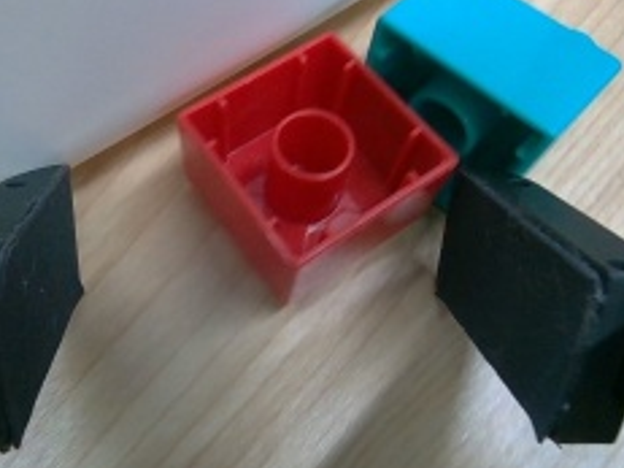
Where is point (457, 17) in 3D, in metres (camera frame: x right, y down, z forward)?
(0.023, -0.035, 0.098)

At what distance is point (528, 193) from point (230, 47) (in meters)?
0.059

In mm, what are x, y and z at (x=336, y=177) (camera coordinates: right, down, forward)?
(3, -9, 94)

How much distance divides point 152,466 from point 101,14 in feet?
0.230

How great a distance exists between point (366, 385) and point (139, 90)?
64 mm

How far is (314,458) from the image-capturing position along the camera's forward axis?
95mm

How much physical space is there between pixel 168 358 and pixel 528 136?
0.219 ft

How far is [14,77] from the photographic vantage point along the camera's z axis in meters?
0.080

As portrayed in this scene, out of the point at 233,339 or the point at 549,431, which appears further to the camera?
the point at 233,339

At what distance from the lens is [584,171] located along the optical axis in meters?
0.122

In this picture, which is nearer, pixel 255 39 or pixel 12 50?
pixel 12 50

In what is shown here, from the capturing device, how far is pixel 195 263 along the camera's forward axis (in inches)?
4.16

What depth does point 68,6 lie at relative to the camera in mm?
77

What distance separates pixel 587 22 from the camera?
0.453 feet

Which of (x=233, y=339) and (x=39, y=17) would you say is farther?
(x=233, y=339)

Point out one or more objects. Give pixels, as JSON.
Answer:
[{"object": "red brick", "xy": [314, 160]}]

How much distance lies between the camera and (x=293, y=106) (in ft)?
0.365

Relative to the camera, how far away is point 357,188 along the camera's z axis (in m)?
0.111
